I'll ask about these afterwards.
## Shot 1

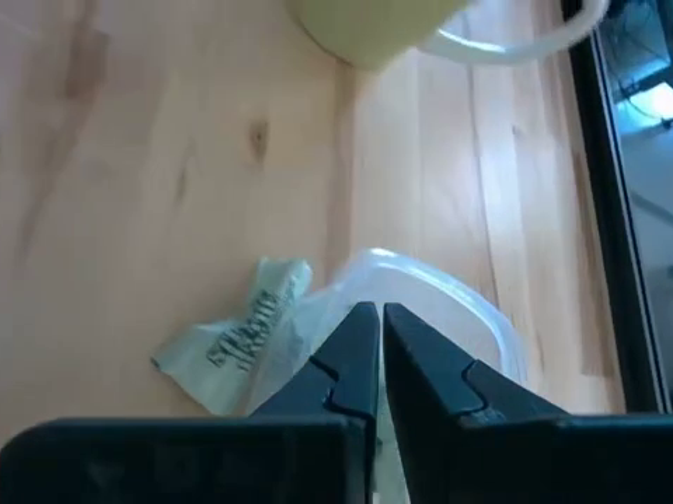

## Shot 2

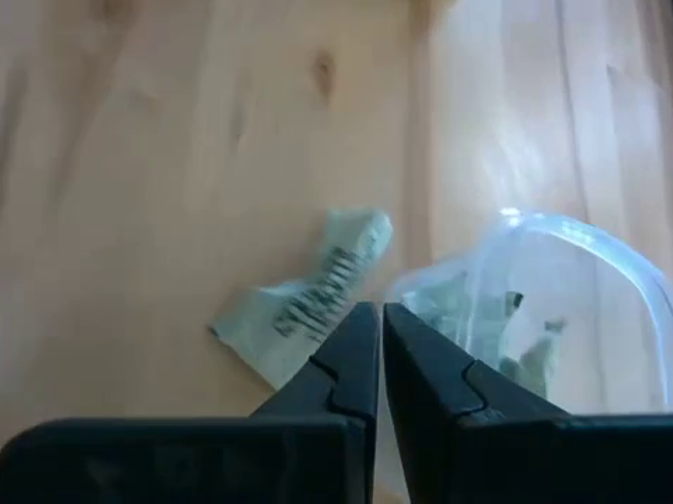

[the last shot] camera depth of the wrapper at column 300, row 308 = 5.2 in
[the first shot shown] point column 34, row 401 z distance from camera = 5.0 in
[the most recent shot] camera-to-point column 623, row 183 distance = 9.4 in
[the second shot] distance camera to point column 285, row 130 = 5.8 in
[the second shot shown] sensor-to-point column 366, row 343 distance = 3.3 in
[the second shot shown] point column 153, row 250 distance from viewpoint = 4.7 in
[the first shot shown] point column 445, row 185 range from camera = 9.8 in
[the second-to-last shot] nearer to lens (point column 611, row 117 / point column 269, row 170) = point column 269, row 170
